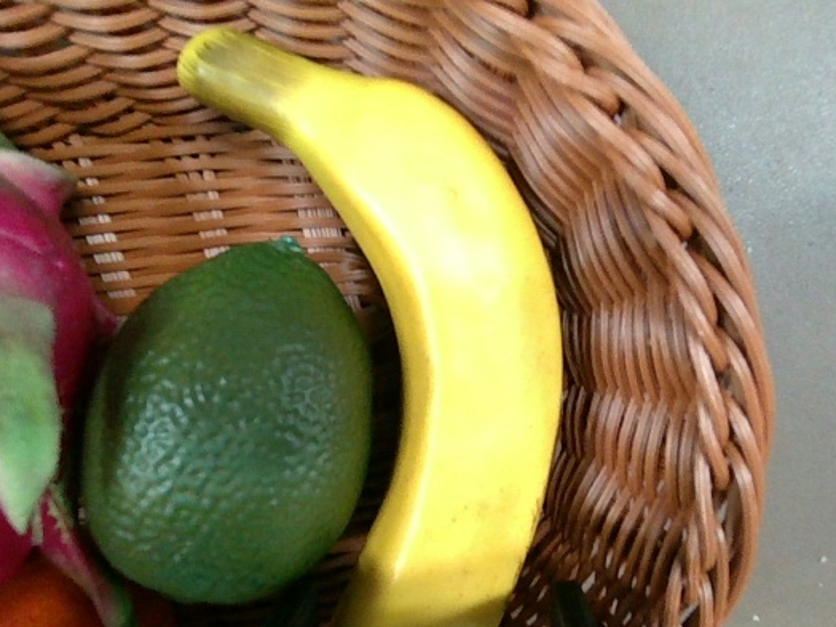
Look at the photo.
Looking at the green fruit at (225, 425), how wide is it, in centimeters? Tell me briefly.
6.0 centimetres wide.
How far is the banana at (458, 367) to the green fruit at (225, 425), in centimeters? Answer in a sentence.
I'd say 4.9 centimetres.
